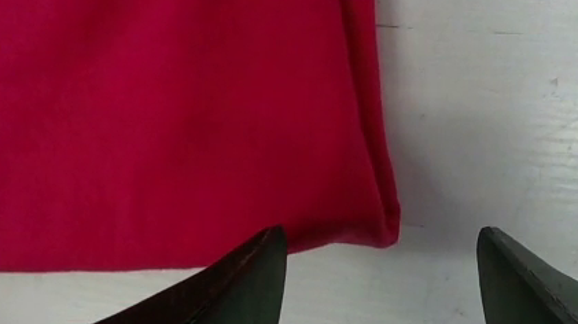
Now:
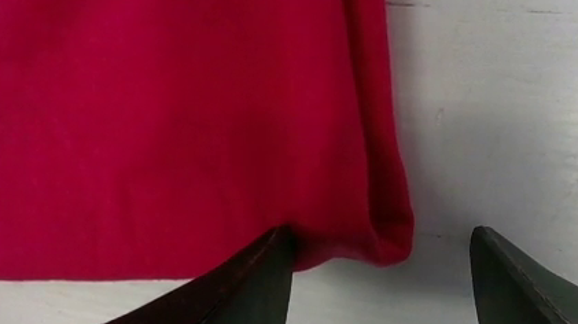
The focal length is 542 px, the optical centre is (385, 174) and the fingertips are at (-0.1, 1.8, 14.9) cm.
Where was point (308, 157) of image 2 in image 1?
[308, 157]
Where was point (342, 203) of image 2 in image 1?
[342, 197]
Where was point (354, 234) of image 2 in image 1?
[351, 223]
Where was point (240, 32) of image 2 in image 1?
[251, 50]
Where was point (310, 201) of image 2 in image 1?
[312, 195]
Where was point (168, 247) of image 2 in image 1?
[181, 239]
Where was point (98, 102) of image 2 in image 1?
[122, 110]
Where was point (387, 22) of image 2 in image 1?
[377, 41]
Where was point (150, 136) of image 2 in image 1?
[168, 140]
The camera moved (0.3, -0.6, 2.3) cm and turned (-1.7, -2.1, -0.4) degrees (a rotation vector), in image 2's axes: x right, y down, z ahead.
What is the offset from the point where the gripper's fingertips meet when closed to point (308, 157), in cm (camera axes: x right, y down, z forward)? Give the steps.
In image 1: (308, 157)
Lens distortion: small
With the camera's turn undone = (308, 157) rotated by (1.7, 2.1, 0.4) degrees = (328, 141)
Shift in x = 328 - 308 = 20 px
Pixels from centre = 328 - 385 = -57 px
Depth = (focal length * move right - pixels from centre * move ahead) / shift = (542 * 0.3 - (-57) * 2.3) / 20 = (162.6 - (-131.1)) / 20 = 293.7 / 20 = 14.7 cm
Right of the camera = (x - centre x) * depth / focal length = (308 - 385) * 14.7 / 542 = -2.1 cm
Down from the camera = (y - centre y) * depth / focal length = (157 - 174) * 14.7 / 542 = -0.5 cm
From the fingertips = (right, down, depth) - fingertips = (-2.1, -0.5, 14.7) - (-0.1, 1.8, 14.9) = (-2.0, -2.3, -0.2) cm
Between the fingers? no
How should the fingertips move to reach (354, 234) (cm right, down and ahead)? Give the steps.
In image 1: (351, 223)
Lens distortion: small
With the camera's turn undone = (351, 223) rotated by (1.7, 2.1, 0.4) degrees = (371, 207)
Shift in y = 207 - 234 = -27 px
Pixels from centre = 207 - 174 = 33 px
Depth = (focal length * move down - pixels from centre * move ahead) / shift = (542 * (-0.6) - 33 * 2.3) / (-27) = (-325.2 - 75.9) / (-27) = -401.1 / (-27) = 14.9 cm
Right of the camera = (x - centre x) * depth / focal length = (354 - 385) * 14.9 / 542 = -0.9 cm
Down from the camera = (y - centre y) * depth / focal length = (234 - 174) * 14.9 / 542 = 1.6 cm
From the fingertips = (right, down, depth) - fingertips = (-0.9, 1.6, 14.9) - (-0.1, 1.8, 14.9) = (-0.8, -0.2, 0.0) cm
Between the fingers? yes
